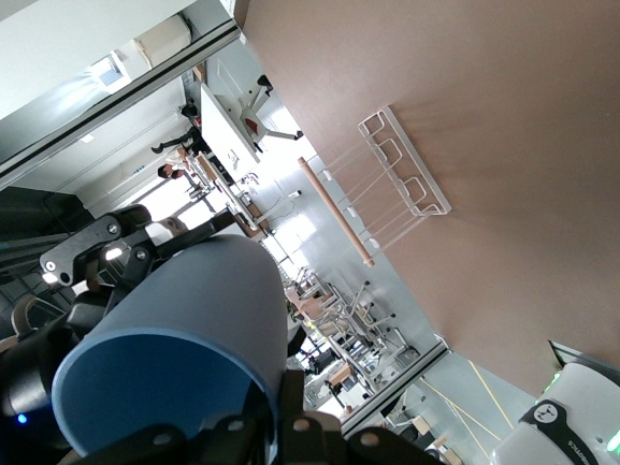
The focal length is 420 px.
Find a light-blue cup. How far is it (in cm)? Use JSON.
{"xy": [175, 357], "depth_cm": 18.9}
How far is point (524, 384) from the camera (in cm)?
102.1
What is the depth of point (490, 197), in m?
0.656
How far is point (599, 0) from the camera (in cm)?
34.9
